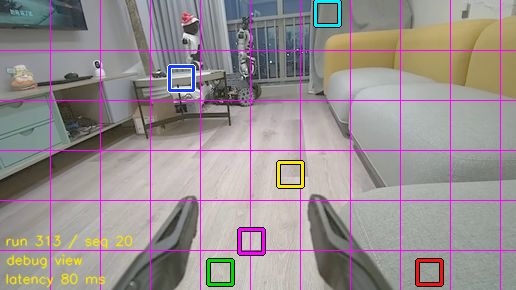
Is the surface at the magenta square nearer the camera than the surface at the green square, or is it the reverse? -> surface at the green square
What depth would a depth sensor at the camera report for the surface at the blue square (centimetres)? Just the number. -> 218.3
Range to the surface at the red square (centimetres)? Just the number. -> 31.6
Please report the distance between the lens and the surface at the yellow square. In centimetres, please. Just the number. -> 142.0
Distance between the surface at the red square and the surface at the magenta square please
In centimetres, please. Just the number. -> 69.0
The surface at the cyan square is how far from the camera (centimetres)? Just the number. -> 337.7
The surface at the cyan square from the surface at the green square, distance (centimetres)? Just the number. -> 332.9
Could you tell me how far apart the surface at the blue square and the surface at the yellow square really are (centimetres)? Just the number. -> 126.6
